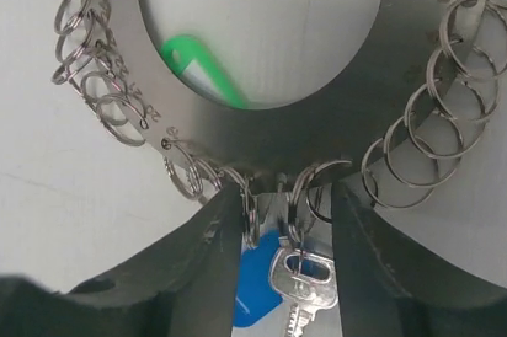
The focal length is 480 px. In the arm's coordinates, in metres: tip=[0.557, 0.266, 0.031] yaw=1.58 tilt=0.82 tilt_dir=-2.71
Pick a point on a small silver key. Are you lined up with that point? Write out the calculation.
Small silver key: pixel (309, 294)
Going straight down, the gripper lands at: (297, 185)
Gap right in the picture ≈ 0.003 m
Gap up in the picture ≈ -0.039 m
Picture right, in the arm's axes = (cos(yaw), sin(yaw)) = (cos(1.58), sin(1.58)) = (-0.009, 1.000)
Picture up, in the arm's axes = (-sin(yaw), cos(yaw)) = (-1.000, -0.009)
Move = gap right · picture right + gap up · picture up = 0.003 · (-0.009, 1.000) + (-0.039) · (-1.000, -0.009) = (0.039, 0.003) m
Goal = tip + move = (0.557, 0.266) + (0.039, 0.003) = (0.596, 0.269) m
Length of the move = √(0.039² + 0.003²) = 0.039 m
Lined up (within 0.02 m)? 0.039 ≥ 0.02, so no
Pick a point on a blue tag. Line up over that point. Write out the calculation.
Blue tag: pixel (257, 300)
Going straight down, the gripper lands at: (297, 185)
Gap right in the picture ≈ -0.016 m
Gap up in the picture ≈ -0.044 m
Picture right, in the arm's axes = (cos(yaw), sin(yaw)) = (cos(1.58), sin(1.58)) = (-0.009, 1.000)
Picture up, in the arm's axes = (-sin(yaw), cos(yaw)) = (-1.000, -0.009)
Move = gap right · picture right + gap up · picture up = -0.016 · (-0.009, 1.000) + (-0.044) · (-1.000, -0.009) = (0.044, -0.016) m
Goal = tip + move = (0.557, 0.266) + (0.044, -0.016) = (0.601, 0.250) m
Length of the move = √(0.044² + (-0.016)²) = 0.047 m
Lined up before moving (within 0.02 m)? 0.047 ≥ 0.02, so no
